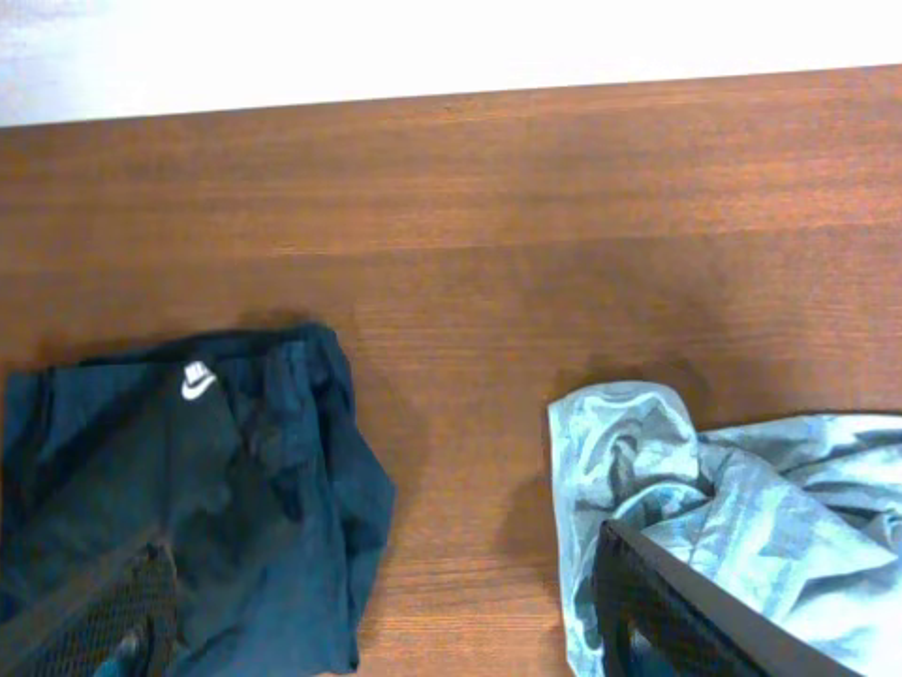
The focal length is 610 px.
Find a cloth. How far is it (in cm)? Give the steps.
Location: (188, 435)
Edges: (4, 501), (391, 501)
Size in pixels = 391 - 4 = 387 px
Physical size ≈ 28.7 cm
Distance = focal length × physical size / size in pixels = 610 × 28.7 / 387 = 45.2 cm
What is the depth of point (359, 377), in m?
0.48
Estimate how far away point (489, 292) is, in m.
0.49
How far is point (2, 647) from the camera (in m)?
0.06
